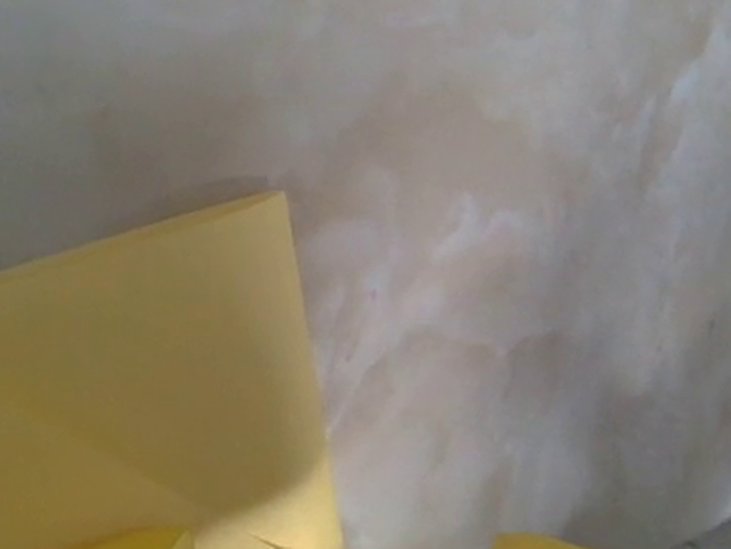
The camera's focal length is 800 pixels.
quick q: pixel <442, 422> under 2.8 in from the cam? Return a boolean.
false
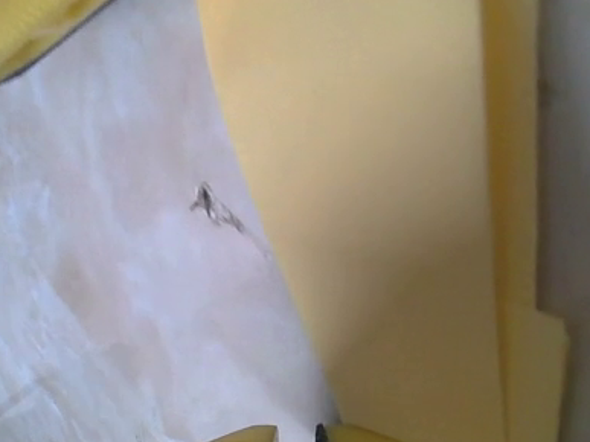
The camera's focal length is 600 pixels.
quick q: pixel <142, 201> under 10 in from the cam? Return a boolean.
true
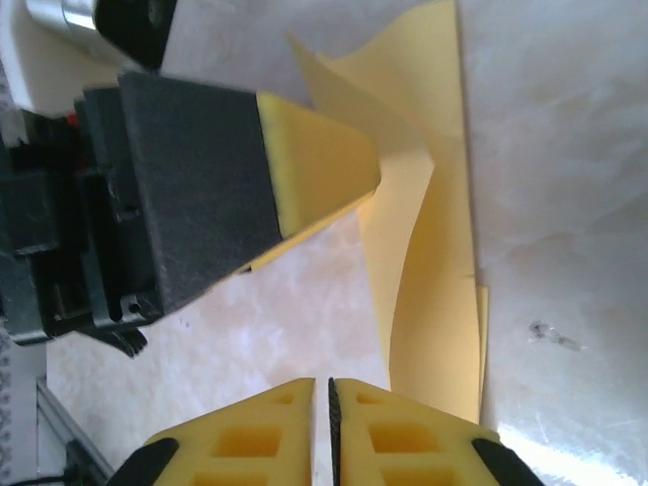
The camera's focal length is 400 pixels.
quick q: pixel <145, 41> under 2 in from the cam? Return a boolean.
false
